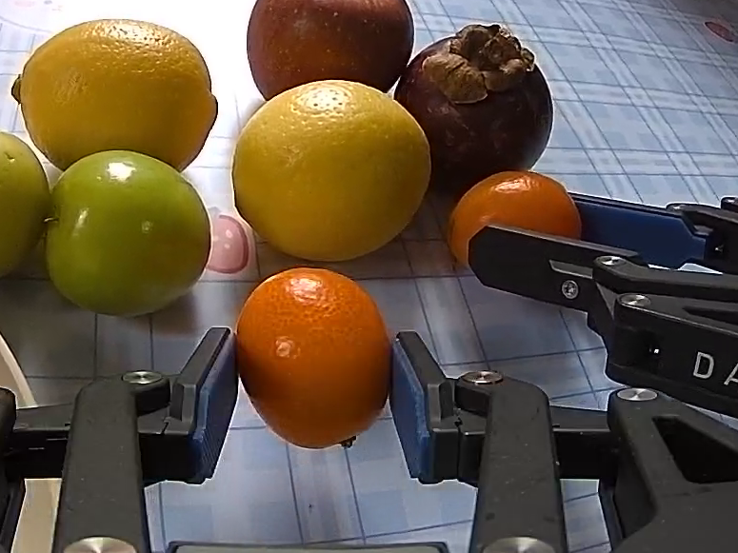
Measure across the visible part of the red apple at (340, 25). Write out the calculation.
True span: about 6.0 cm
Edges: (247, 32), (412, 21)
Span in the image = sqrt((412 - 247)^2 + (32 - 21)^2) = 165 px
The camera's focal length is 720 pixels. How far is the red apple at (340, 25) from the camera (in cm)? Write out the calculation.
Distance from the camera = focal length * true span / span in the image = 720 * 6.0 / 165 = 26.2 cm
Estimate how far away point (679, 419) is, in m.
0.082
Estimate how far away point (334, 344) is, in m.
0.135
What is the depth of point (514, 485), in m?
0.073
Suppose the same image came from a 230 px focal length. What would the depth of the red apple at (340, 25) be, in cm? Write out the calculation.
Distance from the camera = focal length * true span / span in the image = 230 * 6.0 / 165 = 8.4 cm
